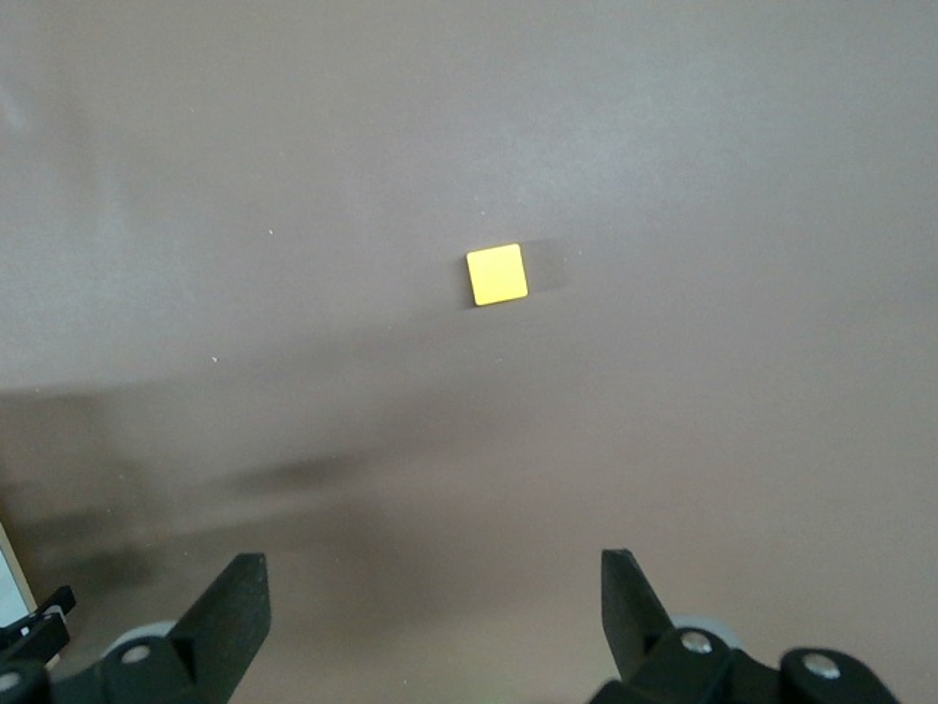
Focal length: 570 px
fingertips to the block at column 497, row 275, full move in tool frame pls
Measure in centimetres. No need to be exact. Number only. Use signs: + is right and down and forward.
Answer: (4, -9, 38)
